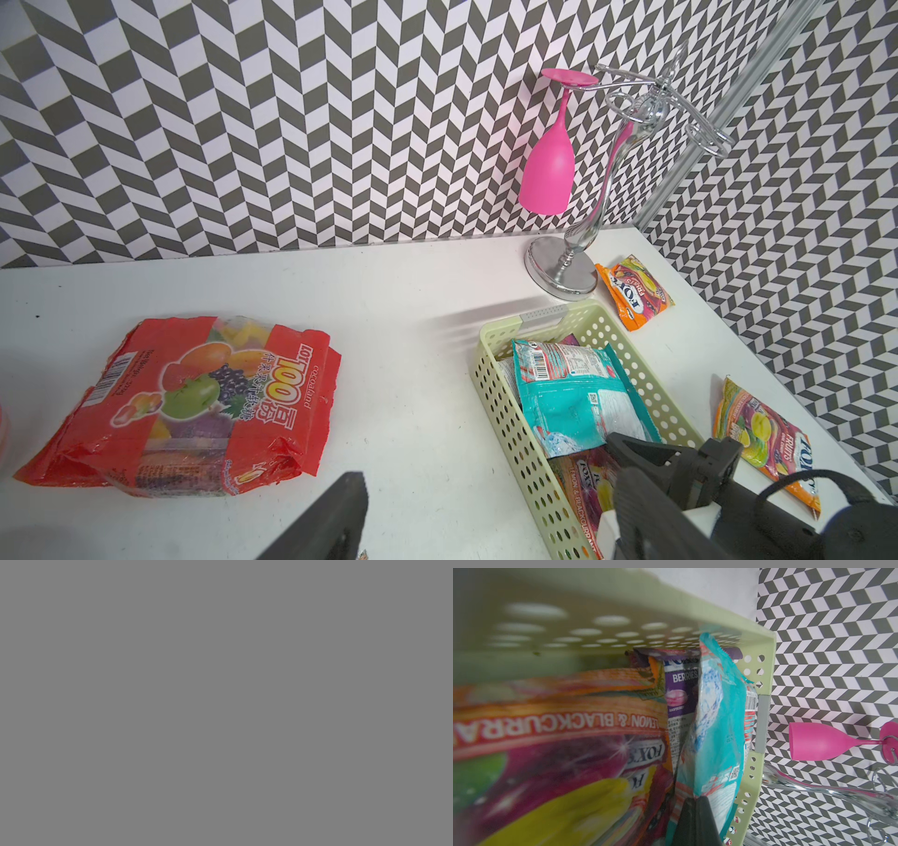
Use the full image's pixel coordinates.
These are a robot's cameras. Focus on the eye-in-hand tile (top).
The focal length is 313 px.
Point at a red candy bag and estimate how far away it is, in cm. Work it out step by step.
Position in the image: (194, 402)
Edge pixels: (178, 318), (178, 494)
Apparent size = 494 − 318 = 176 px
Real size ≈ 16.1 cm
Distance from the camera = focal length × real size ÷ apparent size = 313 × 16.1 ÷ 176 = 28.6 cm
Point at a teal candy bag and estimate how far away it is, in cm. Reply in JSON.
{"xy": [573, 402], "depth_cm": 36.7}
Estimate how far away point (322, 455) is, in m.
0.32
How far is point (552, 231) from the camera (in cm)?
74.4
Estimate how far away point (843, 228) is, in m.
0.58
